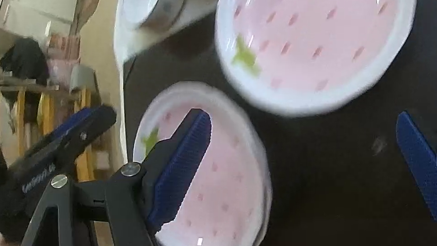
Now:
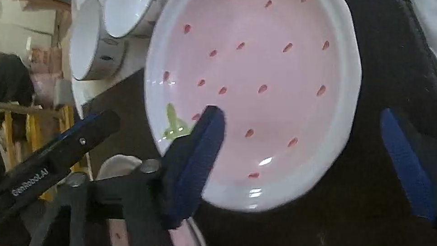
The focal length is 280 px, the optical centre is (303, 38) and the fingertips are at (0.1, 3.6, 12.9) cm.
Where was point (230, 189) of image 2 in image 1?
[299, 100]
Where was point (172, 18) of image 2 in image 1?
out of view
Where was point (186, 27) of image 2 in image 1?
out of view
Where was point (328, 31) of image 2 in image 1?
out of view
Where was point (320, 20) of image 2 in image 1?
out of view
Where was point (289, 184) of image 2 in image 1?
[353, 86]
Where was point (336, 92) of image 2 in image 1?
[395, 11]
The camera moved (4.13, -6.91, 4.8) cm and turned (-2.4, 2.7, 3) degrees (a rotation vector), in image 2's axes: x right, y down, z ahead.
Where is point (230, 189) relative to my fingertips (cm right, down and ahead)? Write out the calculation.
In image 1: (299, 100)
Lens distortion: too large to triangulate
Depth ≈ 17.4 cm
Right of the camera ≈ -5.2 cm
Down from the camera ≈ 10.7 cm
Offset = (right, down, depth) - fingertips = (-5.2, 10.7, 17.4) - (0.1, 3.6, 12.9) = (-5.3, 7.1, 4.5) cm
If I closed now, would that point be between the fingertips? no
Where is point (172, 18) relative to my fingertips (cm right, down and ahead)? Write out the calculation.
In image 1: out of view, so can't triangulate
Depth ≈ 23.3 cm
Right of the camera ≈ -11.9 cm
Down from the camera ≈ -1.8 cm
Offset = (right, down, depth) - fingertips = (-11.9, -1.8, 23.3) - (0.1, 3.6, 12.9) = (-12.0, -5.4, 10.4) cm
If I closed now, would that point be between the fingertips? no
